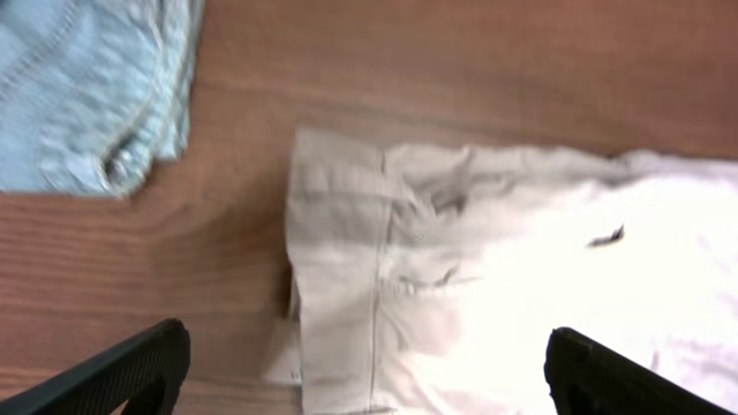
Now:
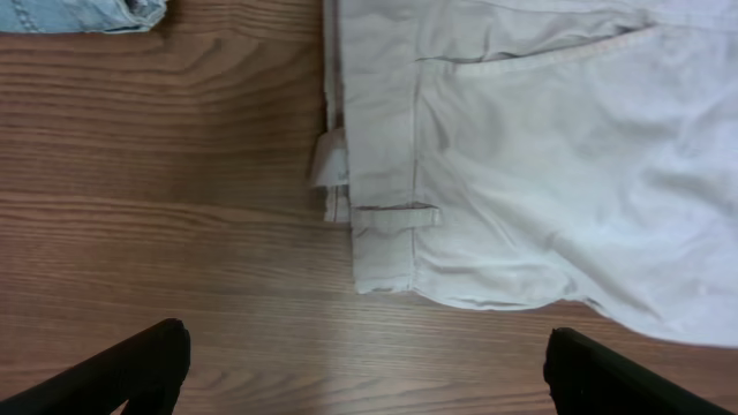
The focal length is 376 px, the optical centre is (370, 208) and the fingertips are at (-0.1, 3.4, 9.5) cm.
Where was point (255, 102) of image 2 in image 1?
[214, 261]
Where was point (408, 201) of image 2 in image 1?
[366, 404]
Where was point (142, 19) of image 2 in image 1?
[117, 186]
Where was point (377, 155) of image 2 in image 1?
[334, 360]
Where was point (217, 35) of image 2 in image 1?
[187, 199]
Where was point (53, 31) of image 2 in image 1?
[15, 191]
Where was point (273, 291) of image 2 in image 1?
out of view
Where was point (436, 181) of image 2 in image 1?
[394, 380]
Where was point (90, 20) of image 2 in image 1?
[62, 184]
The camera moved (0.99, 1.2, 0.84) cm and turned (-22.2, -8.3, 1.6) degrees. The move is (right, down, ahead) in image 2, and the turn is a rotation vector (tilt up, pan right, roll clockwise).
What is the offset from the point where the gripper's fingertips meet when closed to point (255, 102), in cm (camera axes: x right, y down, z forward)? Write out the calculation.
Same point in image 1: (214, 261)
Lens distortion: small
Without the rotation = (214, 261) rotated by (22.2, 8.3, -1.6) degrees = (272, 117)
Disparity in x = 272 - 255 = 17 px
Pixels from centre = 272 - 370 = -98 px
Depth = (focal length * move right - pixels from centre * move ahead) / disparity = (376 * 0.99 - (-98) * 0.84) / 17 = (372.24 - (-82.32)) / 17 = 454.56 / 17 = 26.7 cm
Right of the camera = (x - centre x) * depth / focal length = (255 - 370) * 26.7 / 376 = -8.2 cm
Down from the camera = (y - centre y) * depth / focal length = (102 - 208) * 26.7 / 376 = -7.5 cm
Offset = (right, down, depth) - fingertips = (-8.2, -7.5, 26.7) - (-0.1, 3.4, 9.5) = (-8.1, -10.9, 17.2) cm
Between the fingers? no
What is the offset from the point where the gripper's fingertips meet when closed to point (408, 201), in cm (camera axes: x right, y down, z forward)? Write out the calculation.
Same point in image 1: (366, 404)
Lens distortion: too large to triangulate
Depth ≈ 29.5 cm
Right of the camera = (x - centre x) * depth / focal length = (408 - 370) * 29.5 / 376 = 3.0 cm
Down from the camera = (y - centre y) * depth / focal length = (201 - 208) * 29.5 / 376 = -0.5 cm
Offset = (right, down, depth) - fingertips = (3.0, -0.5, 29.5) - (-0.1, 3.4, 9.5) = (3.1, -3.9, 20.0) cm
Between the fingers? no
